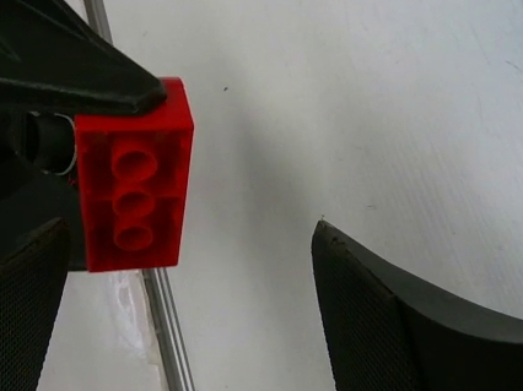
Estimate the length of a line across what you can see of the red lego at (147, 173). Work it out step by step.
True span ≈ 3.2 cm
Endpoints: (78, 179), (188, 171)
Span in pixels = √((188 - 78)² + (179 - 171)²) = 110 px
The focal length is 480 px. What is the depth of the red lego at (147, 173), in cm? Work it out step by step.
Depth = focal length · true span / span in pixels = 480 · 3.2 / 110 = 14.0 cm
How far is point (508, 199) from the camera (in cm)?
26.9
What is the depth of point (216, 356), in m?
0.401
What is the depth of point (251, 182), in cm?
38.7
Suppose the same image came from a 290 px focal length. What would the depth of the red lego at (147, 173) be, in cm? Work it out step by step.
Depth = focal length · true span / span in pixels = 290 · 3.2 / 110 = 8.4 cm
